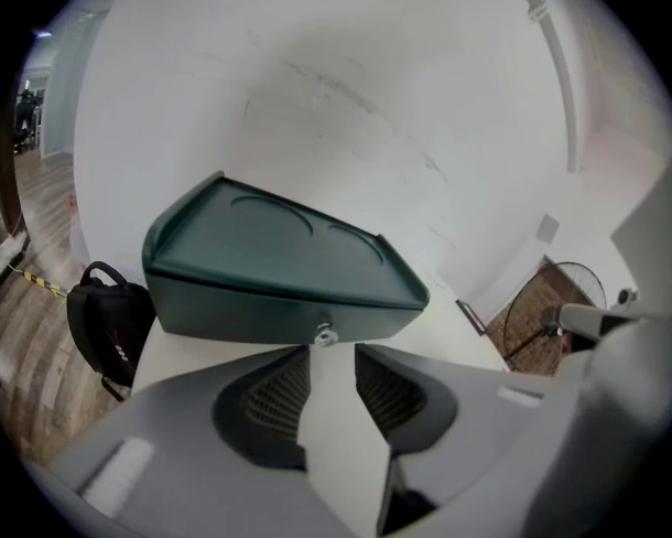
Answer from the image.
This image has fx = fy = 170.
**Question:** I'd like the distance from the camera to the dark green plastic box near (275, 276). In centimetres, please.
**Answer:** 9.4 cm or so.

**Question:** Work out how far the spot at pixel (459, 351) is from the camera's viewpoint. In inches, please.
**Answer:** About 11.1 in from the camera.

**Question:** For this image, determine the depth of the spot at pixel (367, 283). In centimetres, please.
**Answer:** Estimated at 14.7 cm.

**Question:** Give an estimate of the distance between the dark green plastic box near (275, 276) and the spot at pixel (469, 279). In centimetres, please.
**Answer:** Roughly 116.8 cm.

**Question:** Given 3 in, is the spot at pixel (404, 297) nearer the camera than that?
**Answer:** no

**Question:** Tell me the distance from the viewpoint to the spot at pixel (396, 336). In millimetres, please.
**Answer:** I'd say 227 mm.

